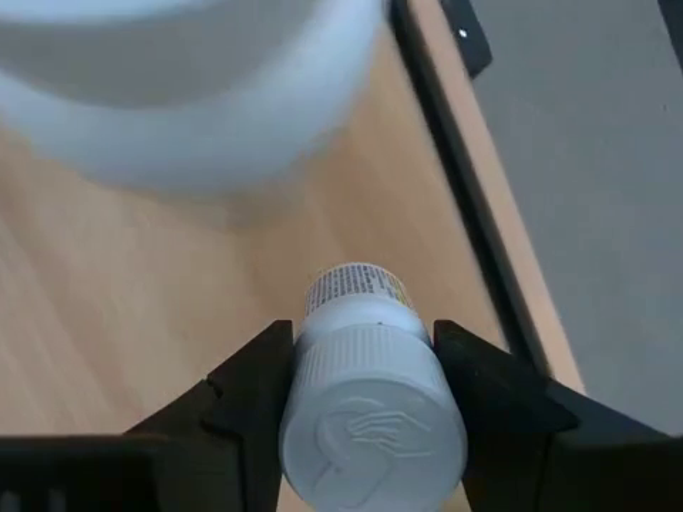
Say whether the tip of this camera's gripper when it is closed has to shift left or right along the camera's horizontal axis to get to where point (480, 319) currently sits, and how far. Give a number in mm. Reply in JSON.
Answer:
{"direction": "right", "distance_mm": 46}

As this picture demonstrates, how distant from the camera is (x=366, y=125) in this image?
16.9 cm

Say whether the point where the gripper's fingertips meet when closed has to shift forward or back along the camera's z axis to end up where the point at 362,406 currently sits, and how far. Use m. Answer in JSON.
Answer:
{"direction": "back", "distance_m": 0.029}

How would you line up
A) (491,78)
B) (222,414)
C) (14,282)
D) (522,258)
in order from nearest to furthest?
(222,414)
(14,282)
(522,258)
(491,78)

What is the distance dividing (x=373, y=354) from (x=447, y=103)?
0.122 m

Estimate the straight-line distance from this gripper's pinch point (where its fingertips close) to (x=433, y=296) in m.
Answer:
0.070

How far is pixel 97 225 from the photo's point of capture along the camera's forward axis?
157mm

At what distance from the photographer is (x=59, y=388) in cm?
15.6

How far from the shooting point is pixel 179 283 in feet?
0.530

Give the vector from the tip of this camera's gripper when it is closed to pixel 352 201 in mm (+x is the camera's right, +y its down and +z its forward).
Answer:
(-2, -40, 60)

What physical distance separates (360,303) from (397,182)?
79mm

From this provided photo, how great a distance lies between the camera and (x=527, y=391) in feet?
0.234

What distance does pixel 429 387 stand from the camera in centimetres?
8.0

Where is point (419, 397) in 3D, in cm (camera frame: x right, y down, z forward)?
(1.3, 2.4, 8.0)

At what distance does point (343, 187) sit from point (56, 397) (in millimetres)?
126

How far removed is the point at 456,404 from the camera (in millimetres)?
84

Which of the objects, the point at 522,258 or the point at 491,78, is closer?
the point at 522,258

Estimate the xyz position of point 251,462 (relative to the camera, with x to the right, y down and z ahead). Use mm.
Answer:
(-13, 30, 66)

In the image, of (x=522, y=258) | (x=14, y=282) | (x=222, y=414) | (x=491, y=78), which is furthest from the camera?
(x=491, y=78)

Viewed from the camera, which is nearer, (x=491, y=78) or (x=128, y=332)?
(x=128, y=332)

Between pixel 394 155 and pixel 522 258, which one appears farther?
pixel 522 258

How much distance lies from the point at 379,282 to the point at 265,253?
0.201 ft

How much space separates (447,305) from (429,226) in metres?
0.030

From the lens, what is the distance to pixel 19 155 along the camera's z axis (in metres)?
0.152

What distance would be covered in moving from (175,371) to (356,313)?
9.2cm

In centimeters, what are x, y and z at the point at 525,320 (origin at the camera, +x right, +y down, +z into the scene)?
(7.8, 2.8, 19.8)

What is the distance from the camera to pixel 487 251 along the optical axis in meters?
0.187
